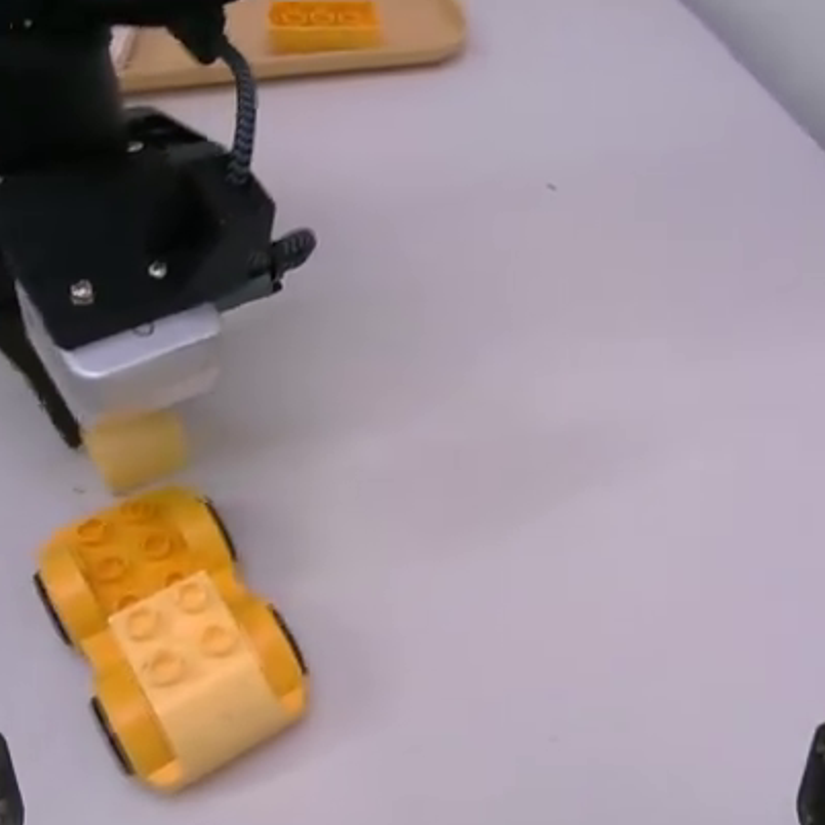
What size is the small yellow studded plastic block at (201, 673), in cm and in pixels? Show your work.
Actual span ≈ 5.6 cm
Edge pixels: (104, 724), (284, 630)
Span in the image = √((284 − 104)² + (724 − 630)²) = 203 px
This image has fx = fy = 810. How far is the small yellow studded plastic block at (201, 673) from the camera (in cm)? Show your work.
Distance from the camera = focal length × actual span ÷ span in the image = 810 × 5.6 ÷ 203 = 22.3 cm
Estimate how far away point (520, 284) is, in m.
0.384
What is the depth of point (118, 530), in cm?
27.0
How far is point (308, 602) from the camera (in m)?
0.284
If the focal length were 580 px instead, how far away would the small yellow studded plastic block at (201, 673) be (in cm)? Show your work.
Distance from the camera = focal length × actual span ÷ span in the image = 580 × 5.6 ÷ 203 = 16.0 cm
